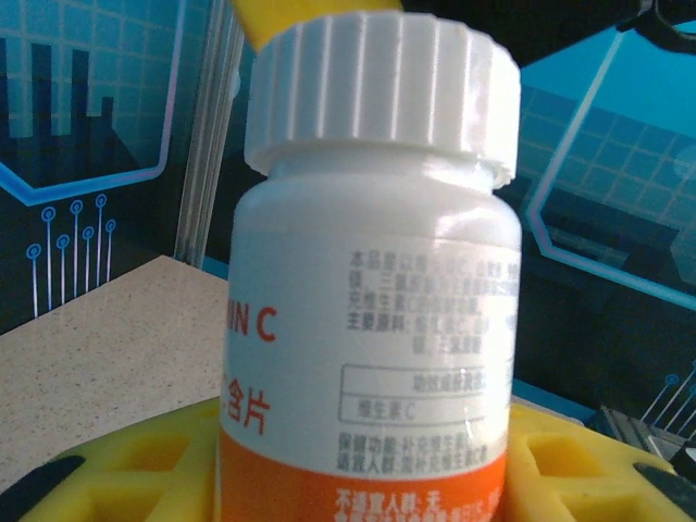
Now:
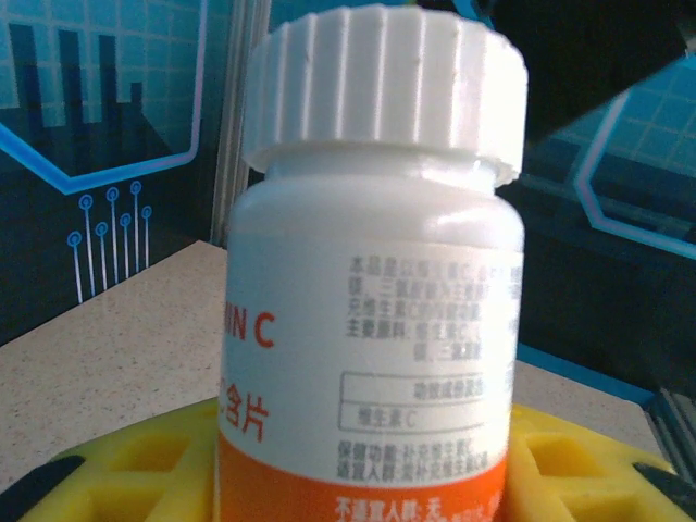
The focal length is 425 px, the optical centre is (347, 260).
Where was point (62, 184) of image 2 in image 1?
[25, 195]
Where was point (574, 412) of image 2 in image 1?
hidden
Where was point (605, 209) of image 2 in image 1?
[553, 238]
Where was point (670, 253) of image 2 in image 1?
[610, 281]
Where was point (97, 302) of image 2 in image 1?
[54, 317]
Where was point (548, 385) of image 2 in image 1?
hidden
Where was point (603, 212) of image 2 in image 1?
[551, 241]
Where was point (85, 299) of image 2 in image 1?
[41, 313]
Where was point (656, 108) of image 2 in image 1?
[597, 149]
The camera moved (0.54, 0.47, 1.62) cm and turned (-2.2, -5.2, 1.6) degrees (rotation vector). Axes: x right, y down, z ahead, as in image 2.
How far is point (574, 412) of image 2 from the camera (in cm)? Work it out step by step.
Same point in image 1: hidden, so can't triangulate
Depth by eye ≈ 52.8 cm
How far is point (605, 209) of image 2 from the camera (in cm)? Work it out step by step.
Same point in image 1: (553, 238)
Lens distortion: small
Corrected for the turn = (553, 238) rotated by (2.2, 5.2, -1.6) degrees = (603, 213)
Parallax in y = 213 − 209 = 4 px, too small to triangulate
Depth by eye ≈ 55.3 cm
